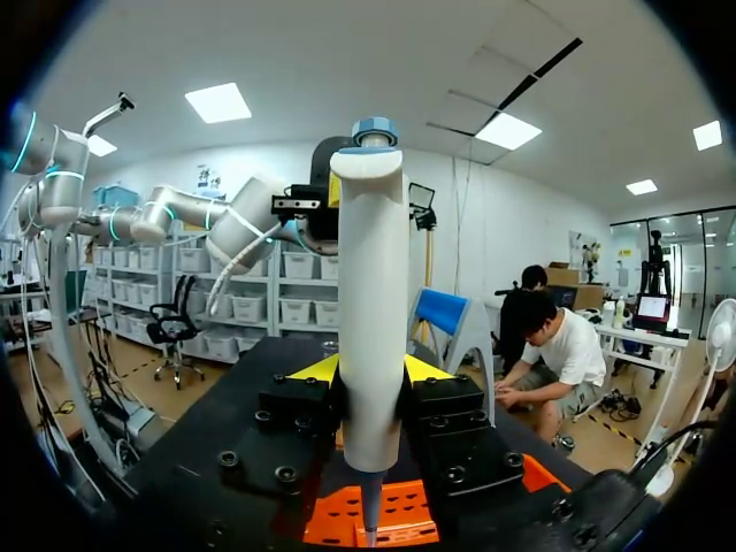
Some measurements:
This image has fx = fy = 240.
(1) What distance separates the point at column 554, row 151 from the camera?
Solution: 215.9cm.
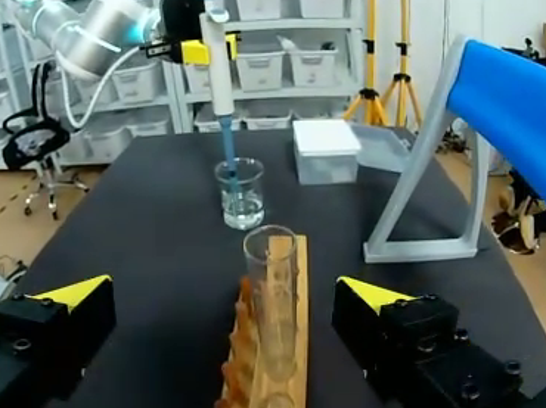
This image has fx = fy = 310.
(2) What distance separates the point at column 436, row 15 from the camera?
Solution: 183.6cm.
